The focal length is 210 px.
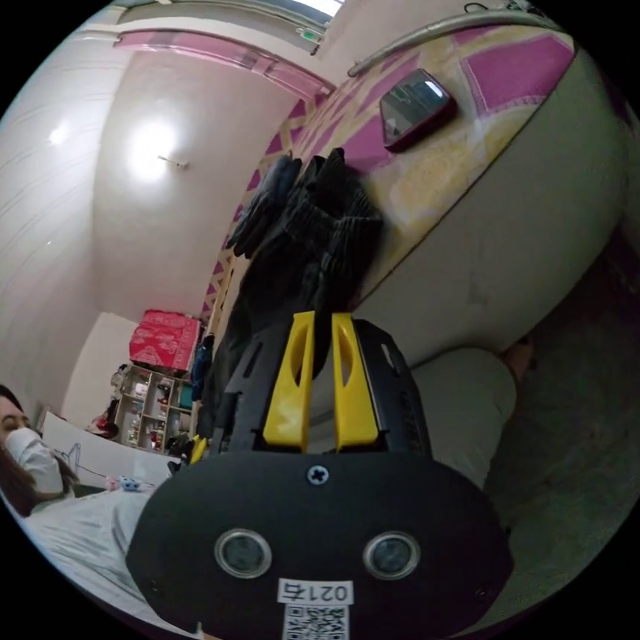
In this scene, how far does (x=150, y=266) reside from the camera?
7.201 feet

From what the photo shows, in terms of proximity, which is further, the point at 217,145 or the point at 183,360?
the point at 183,360

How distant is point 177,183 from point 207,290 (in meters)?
1.490

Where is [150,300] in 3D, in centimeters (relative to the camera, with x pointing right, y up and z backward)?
(-262.6, 29.0, -260.0)

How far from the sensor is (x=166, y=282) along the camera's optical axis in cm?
244.1

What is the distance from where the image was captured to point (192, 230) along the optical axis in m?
1.998

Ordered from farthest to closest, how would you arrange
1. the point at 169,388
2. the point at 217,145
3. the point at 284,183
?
1. the point at 169,388
2. the point at 217,145
3. the point at 284,183

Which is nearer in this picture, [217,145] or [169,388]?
[217,145]

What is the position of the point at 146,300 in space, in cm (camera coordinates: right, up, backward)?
(-270.1, 29.0, -257.1)

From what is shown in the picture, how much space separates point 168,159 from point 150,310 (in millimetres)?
2314

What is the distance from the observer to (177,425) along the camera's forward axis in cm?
240.3

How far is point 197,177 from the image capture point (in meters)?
1.576

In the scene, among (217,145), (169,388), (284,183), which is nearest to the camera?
(284,183)

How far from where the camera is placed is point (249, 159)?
156.4cm

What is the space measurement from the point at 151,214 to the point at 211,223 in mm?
770

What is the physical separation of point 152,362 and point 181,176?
2.452 meters

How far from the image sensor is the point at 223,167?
1.564 m

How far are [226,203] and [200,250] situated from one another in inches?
27.50

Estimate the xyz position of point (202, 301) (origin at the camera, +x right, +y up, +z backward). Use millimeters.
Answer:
(-1763, 264, -2830)

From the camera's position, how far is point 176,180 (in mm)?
1533

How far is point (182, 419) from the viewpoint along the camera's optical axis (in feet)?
8.011

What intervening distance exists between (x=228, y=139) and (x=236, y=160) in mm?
223

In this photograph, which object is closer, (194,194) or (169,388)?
(194,194)
